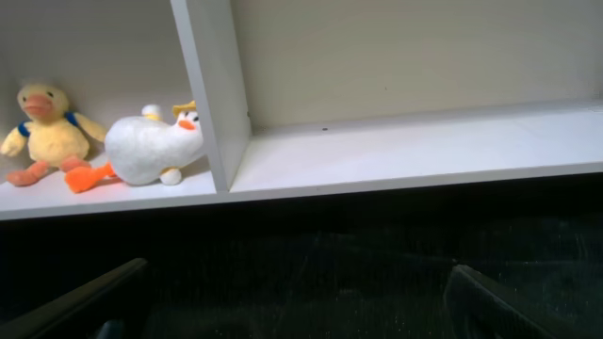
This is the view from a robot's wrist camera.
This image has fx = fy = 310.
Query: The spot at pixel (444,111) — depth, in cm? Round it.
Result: roughly 47 cm
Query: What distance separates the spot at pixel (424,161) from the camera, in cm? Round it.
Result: roughly 33 cm
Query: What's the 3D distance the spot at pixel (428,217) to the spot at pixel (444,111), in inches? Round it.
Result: roughly 7 in
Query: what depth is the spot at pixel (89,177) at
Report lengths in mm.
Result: roughly 345 mm
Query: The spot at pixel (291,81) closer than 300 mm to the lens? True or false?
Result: false
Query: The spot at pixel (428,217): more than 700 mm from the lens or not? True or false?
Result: false
